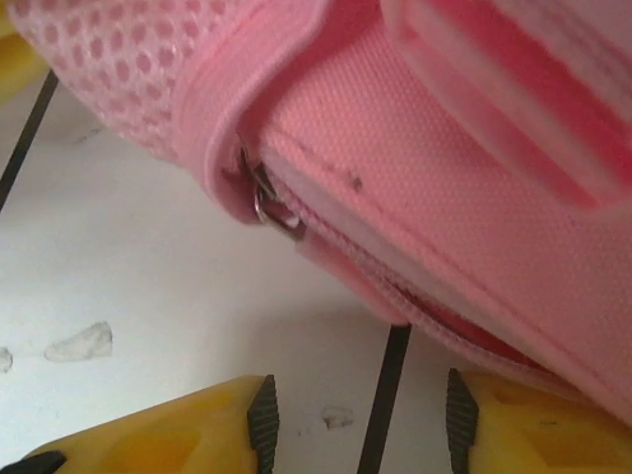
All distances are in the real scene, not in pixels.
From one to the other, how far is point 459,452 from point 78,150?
0.352 feet

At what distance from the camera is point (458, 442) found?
0.292 feet

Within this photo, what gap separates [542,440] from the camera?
6.9 cm

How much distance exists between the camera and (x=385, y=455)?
9.5 centimetres

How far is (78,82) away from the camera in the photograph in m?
0.06

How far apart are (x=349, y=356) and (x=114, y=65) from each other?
0.07m

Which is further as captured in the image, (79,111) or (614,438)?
(79,111)

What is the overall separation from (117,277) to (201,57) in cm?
7.0

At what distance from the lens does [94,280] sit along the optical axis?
0.376ft

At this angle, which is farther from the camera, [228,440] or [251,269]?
[251,269]

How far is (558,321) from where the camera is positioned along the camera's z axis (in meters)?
0.06

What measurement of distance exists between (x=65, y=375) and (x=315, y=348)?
0.05 metres

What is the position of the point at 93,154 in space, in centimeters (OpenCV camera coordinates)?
(-5.3, -2.0, 12.3)

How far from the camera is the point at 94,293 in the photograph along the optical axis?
11.4cm

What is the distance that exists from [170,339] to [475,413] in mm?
64

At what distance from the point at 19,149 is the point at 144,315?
5.5 cm

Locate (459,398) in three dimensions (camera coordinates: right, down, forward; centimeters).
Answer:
(2.5, 2.8, 8.7)

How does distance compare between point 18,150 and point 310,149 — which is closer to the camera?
point 310,149

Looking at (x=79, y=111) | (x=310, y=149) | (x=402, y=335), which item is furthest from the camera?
(x=79, y=111)

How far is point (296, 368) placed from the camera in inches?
4.00

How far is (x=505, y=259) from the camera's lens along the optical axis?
0.06m

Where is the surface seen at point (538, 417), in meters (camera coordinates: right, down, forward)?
(0.032, 0.026, 0.071)

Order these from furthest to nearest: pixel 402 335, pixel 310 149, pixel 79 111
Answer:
pixel 79 111
pixel 402 335
pixel 310 149
